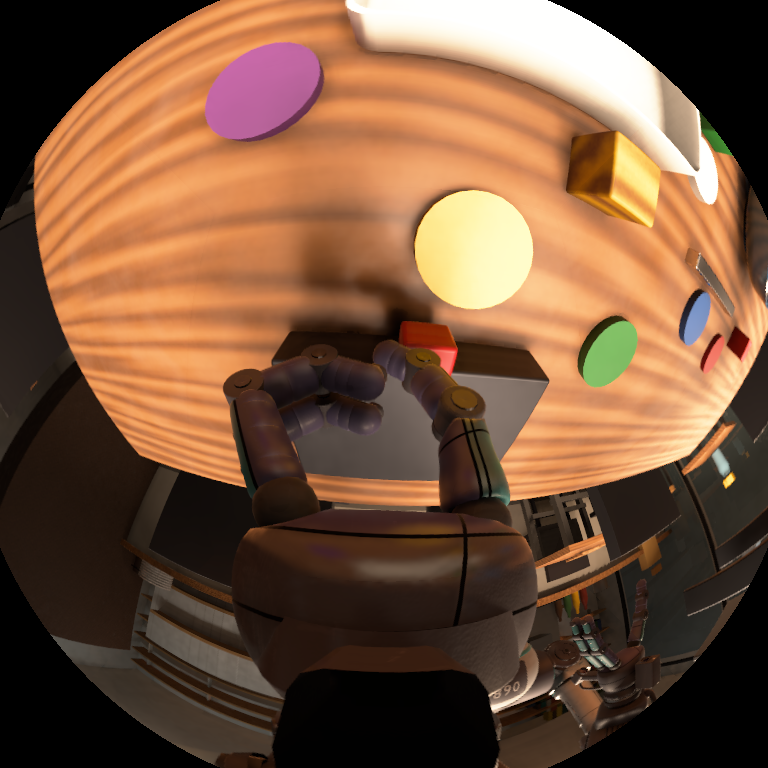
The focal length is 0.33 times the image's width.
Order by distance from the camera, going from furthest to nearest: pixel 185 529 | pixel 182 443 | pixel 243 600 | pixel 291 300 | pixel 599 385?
pixel 185 529
pixel 182 443
pixel 599 385
pixel 291 300
pixel 243 600

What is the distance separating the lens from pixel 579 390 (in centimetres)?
15.3

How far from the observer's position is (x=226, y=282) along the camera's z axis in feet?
0.360

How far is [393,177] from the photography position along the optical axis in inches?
3.18

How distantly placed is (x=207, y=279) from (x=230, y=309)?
0.023 meters

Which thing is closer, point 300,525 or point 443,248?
point 300,525

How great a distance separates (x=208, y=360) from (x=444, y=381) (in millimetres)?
156

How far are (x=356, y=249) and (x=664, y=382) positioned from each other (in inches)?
12.38

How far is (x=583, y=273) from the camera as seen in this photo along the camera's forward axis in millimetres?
99

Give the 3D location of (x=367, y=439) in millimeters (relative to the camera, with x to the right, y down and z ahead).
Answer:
(-9, 32, 141)

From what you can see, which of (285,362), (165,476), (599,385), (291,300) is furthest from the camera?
(165,476)

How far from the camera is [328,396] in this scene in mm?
77

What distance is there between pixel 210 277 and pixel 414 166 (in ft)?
0.384

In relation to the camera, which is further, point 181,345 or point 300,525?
point 181,345

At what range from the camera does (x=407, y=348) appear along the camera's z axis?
0.088 meters

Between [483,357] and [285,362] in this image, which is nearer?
[285,362]

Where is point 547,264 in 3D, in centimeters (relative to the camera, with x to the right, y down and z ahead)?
(8.4, -6.1, 10.0)

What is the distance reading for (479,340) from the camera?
0.132m

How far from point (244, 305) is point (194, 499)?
0.619 meters

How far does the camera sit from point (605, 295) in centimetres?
10.5

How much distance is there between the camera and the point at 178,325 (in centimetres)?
12.5

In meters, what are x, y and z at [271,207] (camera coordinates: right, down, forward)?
(-0.052, -0.081, 0.087)

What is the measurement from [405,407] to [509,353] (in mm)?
65
